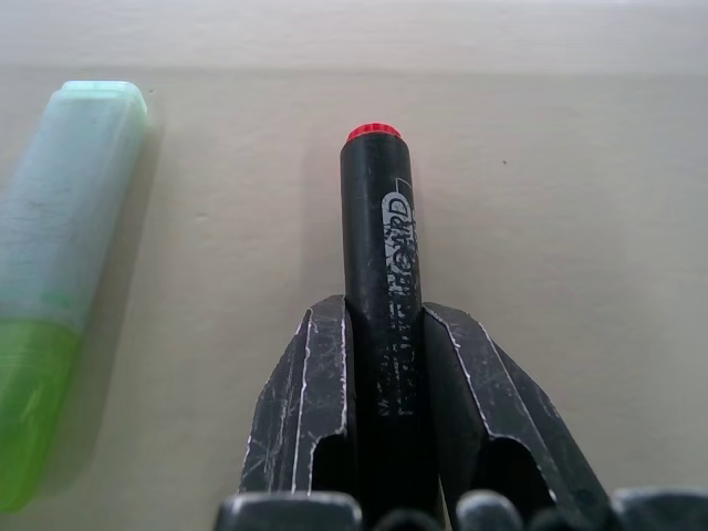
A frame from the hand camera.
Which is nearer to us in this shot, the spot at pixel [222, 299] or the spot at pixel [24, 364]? the spot at pixel [24, 364]
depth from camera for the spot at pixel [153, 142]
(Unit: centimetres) 13.1 centimetres
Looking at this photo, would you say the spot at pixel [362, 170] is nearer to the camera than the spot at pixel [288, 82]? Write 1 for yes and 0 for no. 1
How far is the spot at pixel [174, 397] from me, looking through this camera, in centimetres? 9.6 centimetres
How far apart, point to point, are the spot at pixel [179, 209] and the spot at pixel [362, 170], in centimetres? 5.3 centimetres
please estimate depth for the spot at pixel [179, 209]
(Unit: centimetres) 12.1 centimetres
